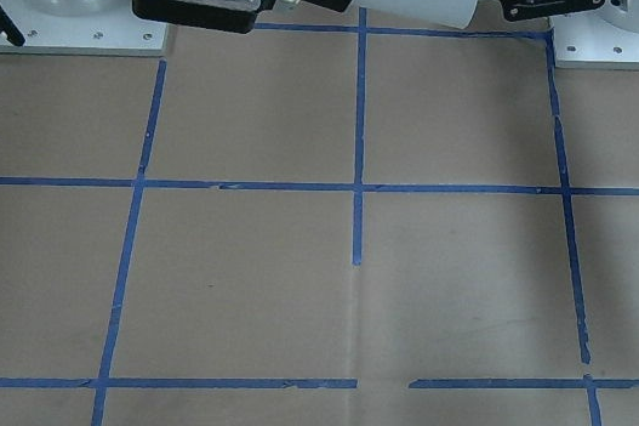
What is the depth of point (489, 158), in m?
0.998
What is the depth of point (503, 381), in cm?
86.2
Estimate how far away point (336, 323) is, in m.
0.881
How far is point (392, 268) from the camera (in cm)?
91.6
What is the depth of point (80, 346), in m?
0.860
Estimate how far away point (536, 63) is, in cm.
108.2
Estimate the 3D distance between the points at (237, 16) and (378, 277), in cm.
52.2
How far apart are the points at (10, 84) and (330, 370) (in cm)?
54.6
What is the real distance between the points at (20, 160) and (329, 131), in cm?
35.3
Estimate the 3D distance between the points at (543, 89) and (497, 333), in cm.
34.1
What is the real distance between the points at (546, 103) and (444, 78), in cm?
13.0
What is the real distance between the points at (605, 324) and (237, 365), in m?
0.387
